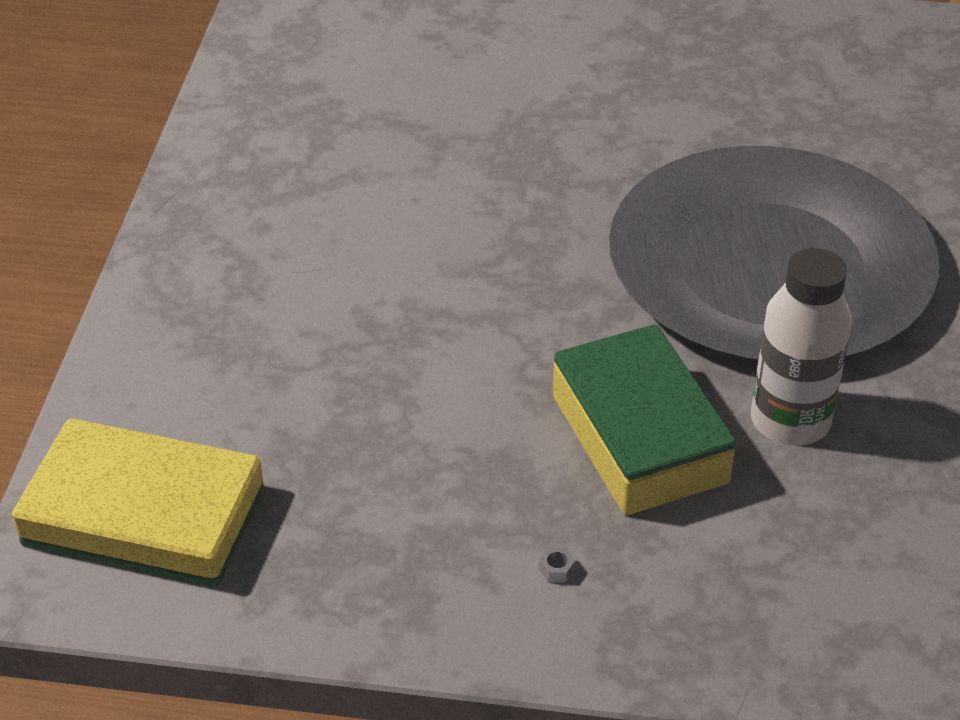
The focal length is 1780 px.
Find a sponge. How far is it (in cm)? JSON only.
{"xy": [642, 419], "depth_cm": 94.6}
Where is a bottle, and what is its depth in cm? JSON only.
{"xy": [803, 350], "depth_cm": 92.9}
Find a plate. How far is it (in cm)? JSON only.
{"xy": [744, 236], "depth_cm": 109.8}
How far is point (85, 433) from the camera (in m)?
0.951
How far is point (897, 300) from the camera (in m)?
1.044
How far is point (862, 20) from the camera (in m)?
1.272
